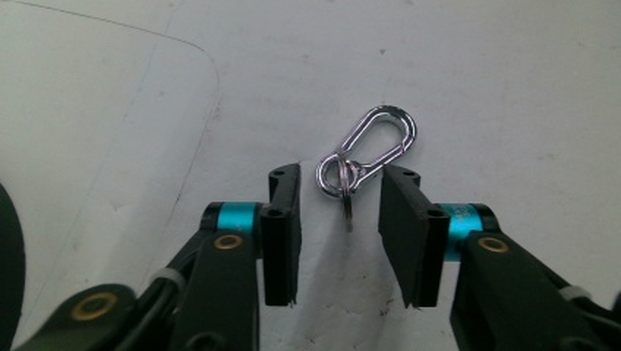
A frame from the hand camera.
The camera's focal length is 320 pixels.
the silver carabiner @ (381, 138) to the surface at (34, 282) straight line (inches): 5.7
distant one of the silver carabiner @ (381, 138), the surface at (399, 268): silver carabiner @ (381, 138)
distance the surface at (551, 41) to the surface at (510, 234) (inches): 3.8
farther target (the surface at (551, 41), the surface at (34, 282)): surface at (551, 41)
